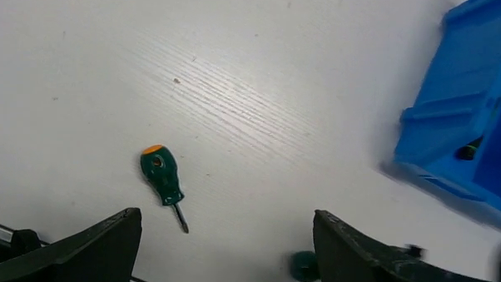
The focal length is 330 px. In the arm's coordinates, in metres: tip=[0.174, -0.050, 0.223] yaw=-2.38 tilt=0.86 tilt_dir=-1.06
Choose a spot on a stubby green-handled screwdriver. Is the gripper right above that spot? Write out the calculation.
Stubby green-handled screwdriver: at (158, 163)
Where the gripper would land: (179, 182)
Error right in the picture ≈ -0.021 m
Error up in the picture ≈ 0.020 m
Picture right, in the arm's axes = (cos(yaw), sin(yaw)) = (cos(-2.38), sin(-2.38)) = (-0.724, -0.690)
Picture up, in the arm's axes = (-sin(yaw), cos(yaw)) = (0.690, -0.724)
Move = error right × picture right + error up × picture up = -0.021 × (-0.724, -0.690) + 0.020 × (0.690, -0.724) = (0.029, 0.000) m
Goal = tip + move = (0.174, -0.050) + (0.029, 0.000) = (0.203, -0.050) m
Length of the move = √(0.029² + 0.000²) = 0.029 m
Lined up (within 0.02 m)? 0.029 ≥ 0.02, so no
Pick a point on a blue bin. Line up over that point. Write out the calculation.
Blue bin: at (458, 115)
Where the gripper would land: (179, 182)
Error right in the picture ≈ 0.268 m
Error up in the picture ≈ 0.069 m
Picture right, in the arm's axes = (cos(yaw), sin(yaw)) = (cos(-2.38), sin(-2.38)) = (-0.724, -0.690)
Picture up, in the arm's axes = (-sin(yaw), cos(yaw)) = (0.690, -0.724)
Move = error right × picture right + error up × picture up = 0.268 × (-0.724, -0.690) + 0.069 × (0.690, -0.724) = (-0.146, -0.235) m
Goal = tip + move = (0.174, -0.050) + (-0.146, -0.235) = (0.028, -0.285) m
Length of the move = √((-0.146)² + (-0.235)²) = 0.277 m
Lined up to begin with (within 0.02 m)? 0.277 ≥ 0.02, so no
